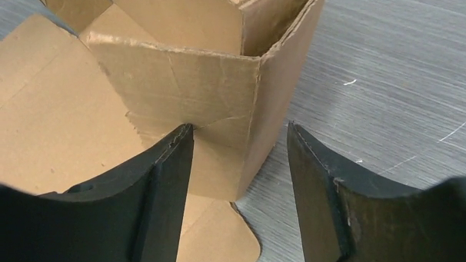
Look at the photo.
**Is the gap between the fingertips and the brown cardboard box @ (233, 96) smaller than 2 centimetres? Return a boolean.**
False

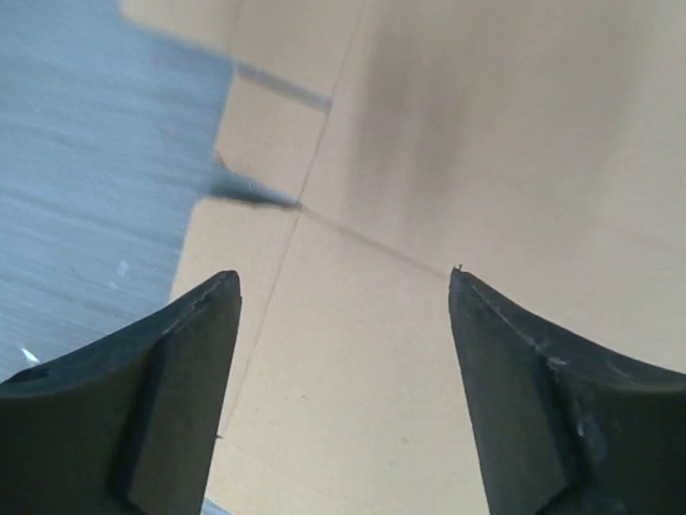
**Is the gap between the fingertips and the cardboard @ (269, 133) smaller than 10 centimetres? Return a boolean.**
False

